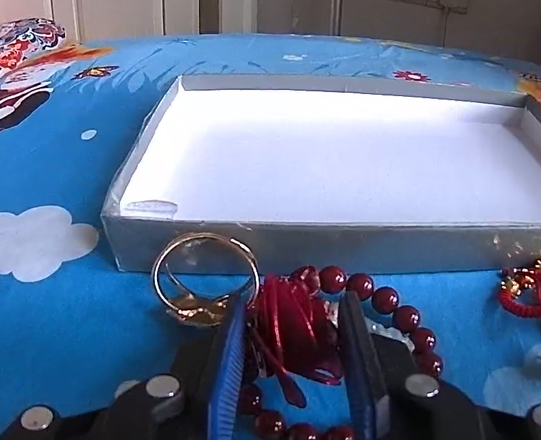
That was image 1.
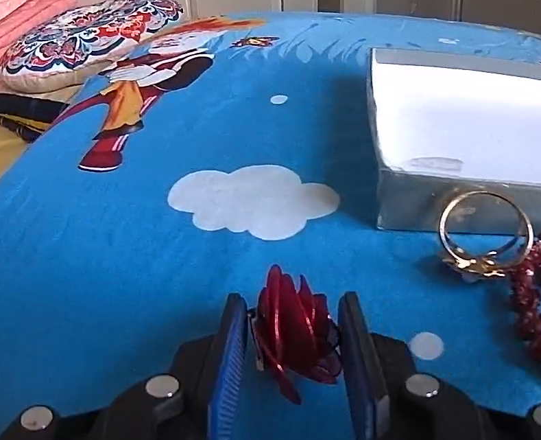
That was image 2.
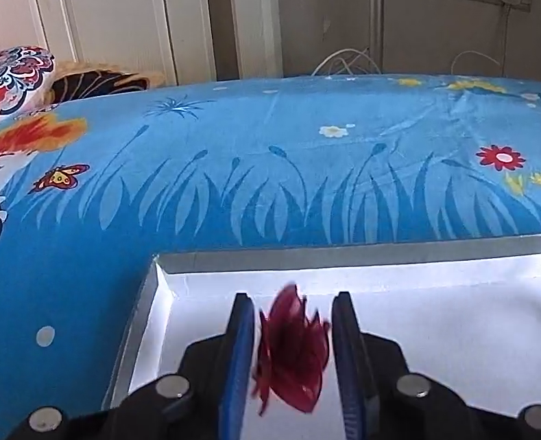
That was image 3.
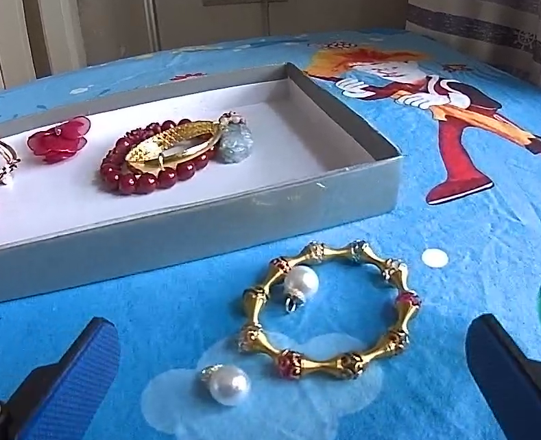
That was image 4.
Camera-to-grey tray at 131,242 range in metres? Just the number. 0.172
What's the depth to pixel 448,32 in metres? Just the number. 0.527
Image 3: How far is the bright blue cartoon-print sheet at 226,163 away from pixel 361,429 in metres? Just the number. 0.236
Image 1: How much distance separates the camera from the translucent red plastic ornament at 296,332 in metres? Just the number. 0.116
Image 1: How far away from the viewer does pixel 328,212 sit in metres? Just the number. 0.220
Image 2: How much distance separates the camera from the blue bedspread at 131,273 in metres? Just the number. 0.181
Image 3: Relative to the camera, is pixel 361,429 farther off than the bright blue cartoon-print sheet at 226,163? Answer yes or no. no
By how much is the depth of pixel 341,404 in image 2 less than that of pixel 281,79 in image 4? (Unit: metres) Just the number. 0.194
